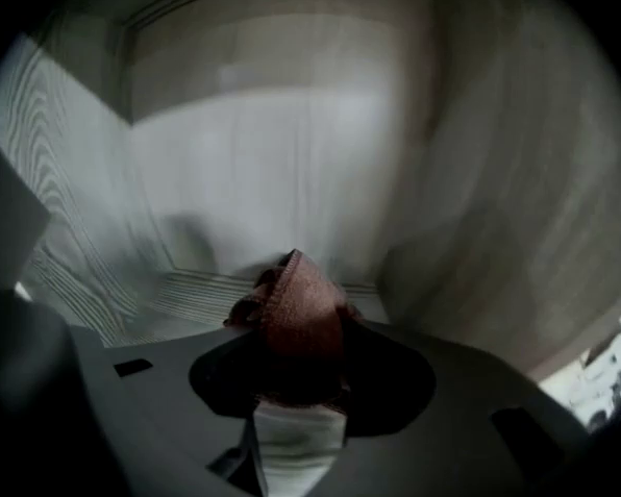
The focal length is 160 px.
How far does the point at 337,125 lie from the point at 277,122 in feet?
0.124

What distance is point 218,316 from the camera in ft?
0.419

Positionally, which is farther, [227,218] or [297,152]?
[227,218]

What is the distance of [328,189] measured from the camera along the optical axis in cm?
10.8

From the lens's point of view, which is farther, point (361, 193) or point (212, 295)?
point (212, 295)

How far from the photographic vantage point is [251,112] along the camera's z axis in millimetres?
78

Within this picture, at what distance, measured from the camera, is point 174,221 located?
0.122 metres

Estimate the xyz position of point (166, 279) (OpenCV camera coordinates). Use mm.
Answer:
(-163, 37, 140)

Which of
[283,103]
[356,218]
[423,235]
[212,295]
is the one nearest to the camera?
[283,103]

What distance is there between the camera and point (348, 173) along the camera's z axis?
10.1 centimetres

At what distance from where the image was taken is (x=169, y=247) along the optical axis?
0.454ft

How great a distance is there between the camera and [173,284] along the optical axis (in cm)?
13.9

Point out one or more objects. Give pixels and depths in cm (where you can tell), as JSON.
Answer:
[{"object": "bunched reddish-brown terry cloth", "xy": [296, 295]}, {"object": "pale shelf board", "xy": [284, 159], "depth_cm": 9.7}]

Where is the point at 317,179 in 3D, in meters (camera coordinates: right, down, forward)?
(0.005, -0.048, 0.104)

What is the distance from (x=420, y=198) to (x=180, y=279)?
9.48 inches

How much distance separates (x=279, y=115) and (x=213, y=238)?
11.6cm

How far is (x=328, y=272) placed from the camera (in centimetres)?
15.3

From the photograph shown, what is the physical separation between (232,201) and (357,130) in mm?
103
